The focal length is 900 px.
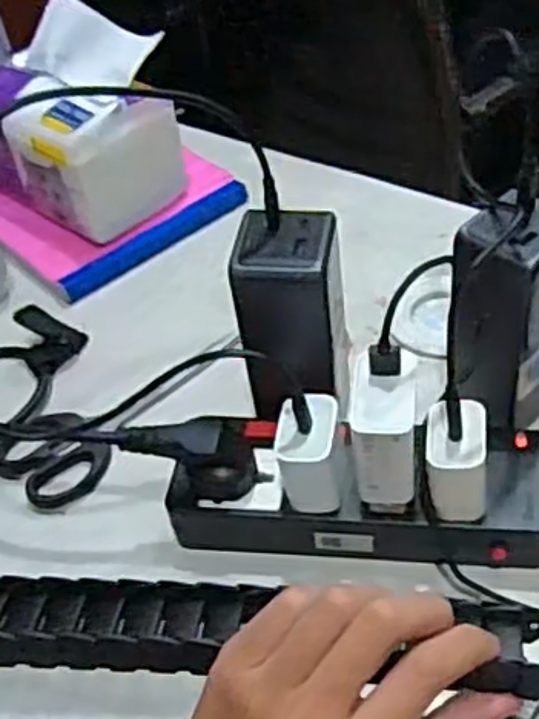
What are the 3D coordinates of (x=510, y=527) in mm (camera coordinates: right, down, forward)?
(120, 84, 433)

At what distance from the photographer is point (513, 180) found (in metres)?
1.077

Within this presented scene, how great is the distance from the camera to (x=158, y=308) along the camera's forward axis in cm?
65.0

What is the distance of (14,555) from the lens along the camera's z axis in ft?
1.674

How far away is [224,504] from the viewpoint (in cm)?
46.7

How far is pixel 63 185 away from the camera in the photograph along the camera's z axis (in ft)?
2.152

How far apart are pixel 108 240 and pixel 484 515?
359 mm

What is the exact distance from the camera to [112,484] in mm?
534

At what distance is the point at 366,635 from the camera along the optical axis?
28.8 centimetres

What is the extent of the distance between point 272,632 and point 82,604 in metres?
0.093

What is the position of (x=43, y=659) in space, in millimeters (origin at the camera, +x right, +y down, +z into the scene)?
(-84, 113, 344)

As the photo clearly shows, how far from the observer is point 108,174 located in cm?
64.6

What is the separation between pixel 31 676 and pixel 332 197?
0.406 m

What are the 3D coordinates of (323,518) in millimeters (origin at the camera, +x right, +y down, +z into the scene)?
(28, 81, 455)

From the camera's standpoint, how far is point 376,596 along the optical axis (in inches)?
11.56
